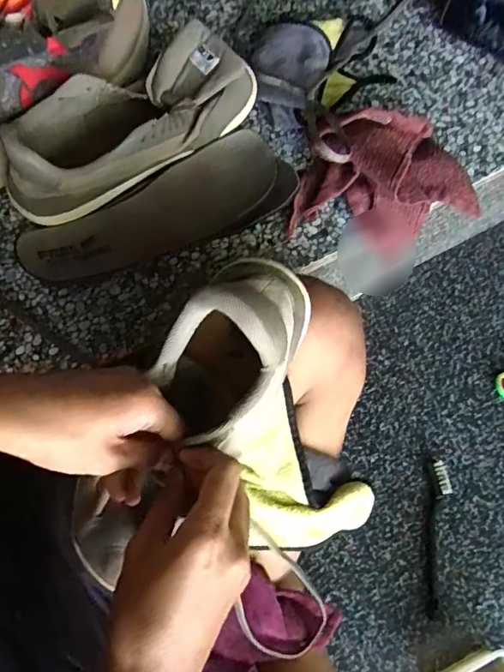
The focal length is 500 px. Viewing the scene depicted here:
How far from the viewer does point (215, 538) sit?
0.948 feet

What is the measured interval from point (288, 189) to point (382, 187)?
0.10m

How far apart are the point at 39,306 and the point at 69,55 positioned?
0.26 metres

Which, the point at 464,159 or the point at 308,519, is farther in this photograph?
the point at 464,159

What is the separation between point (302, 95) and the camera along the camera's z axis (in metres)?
0.54

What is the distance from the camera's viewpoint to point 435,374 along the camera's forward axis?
653 millimetres

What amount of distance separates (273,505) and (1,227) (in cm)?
39.7

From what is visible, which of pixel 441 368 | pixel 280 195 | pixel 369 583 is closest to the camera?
pixel 280 195

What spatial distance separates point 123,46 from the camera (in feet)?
1.76

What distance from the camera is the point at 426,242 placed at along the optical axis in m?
0.63

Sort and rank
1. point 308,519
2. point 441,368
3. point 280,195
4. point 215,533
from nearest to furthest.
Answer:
point 215,533 → point 308,519 → point 280,195 → point 441,368

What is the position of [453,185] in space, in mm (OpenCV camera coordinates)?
(214, -159, 525)

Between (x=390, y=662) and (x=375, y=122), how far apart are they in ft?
1.93

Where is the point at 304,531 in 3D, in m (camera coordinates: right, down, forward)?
(0.046, 0.170, 0.432)

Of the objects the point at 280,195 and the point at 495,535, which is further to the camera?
the point at 495,535

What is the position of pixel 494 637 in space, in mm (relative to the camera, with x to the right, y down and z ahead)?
(272, 339, 558)

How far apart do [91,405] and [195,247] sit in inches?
9.50

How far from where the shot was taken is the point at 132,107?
0.52 metres

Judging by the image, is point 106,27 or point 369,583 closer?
point 106,27

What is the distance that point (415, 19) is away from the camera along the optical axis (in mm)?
617

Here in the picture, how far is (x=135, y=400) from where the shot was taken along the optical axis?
0.33 meters

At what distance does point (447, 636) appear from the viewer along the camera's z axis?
0.56m

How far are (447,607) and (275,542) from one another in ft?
0.90
